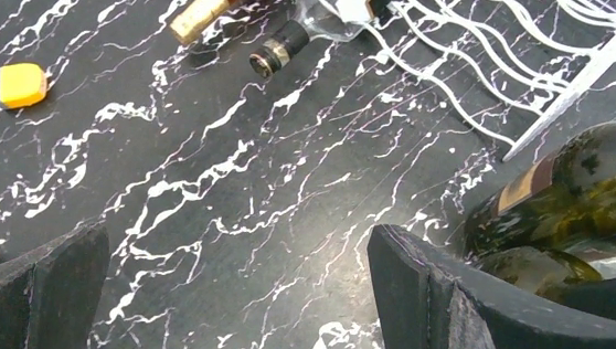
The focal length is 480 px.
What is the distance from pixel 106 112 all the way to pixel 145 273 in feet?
0.591

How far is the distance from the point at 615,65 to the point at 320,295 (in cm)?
37.4

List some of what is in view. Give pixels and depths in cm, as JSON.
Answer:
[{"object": "wine rack", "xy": [558, 29], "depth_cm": 51.7}, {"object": "green bottle", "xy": [592, 189], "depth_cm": 27.1}]

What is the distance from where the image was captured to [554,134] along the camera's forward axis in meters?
0.487

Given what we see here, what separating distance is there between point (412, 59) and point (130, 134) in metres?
0.305

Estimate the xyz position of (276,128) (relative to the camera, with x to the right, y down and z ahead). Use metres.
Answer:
(-0.033, -0.047, 0.490)

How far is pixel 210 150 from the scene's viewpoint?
484mm

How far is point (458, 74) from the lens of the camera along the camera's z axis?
50.4cm

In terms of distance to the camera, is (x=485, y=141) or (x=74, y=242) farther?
(x=485, y=141)

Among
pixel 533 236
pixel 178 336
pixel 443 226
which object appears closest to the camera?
pixel 533 236

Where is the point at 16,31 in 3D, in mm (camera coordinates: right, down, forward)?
(-342, -168, 530)

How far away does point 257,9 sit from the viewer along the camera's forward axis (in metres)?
0.532

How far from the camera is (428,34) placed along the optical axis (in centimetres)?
51.8

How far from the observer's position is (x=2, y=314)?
82 millimetres

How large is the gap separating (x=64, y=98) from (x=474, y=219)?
0.437 m

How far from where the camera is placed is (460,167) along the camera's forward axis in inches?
18.75

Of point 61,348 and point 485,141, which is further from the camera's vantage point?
point 485,141

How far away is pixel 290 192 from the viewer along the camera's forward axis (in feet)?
1.544
